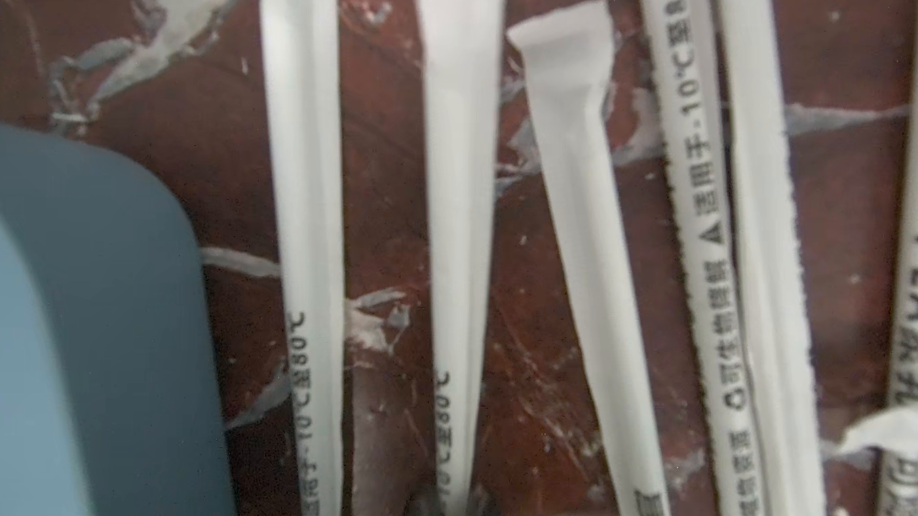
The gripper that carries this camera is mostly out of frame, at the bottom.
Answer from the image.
Ignoring left-right and up-down, how far ahead of the fingers along the gripper's pointing direction is the single straw at pixel column 455, row 203, in cm? 1.7 cm
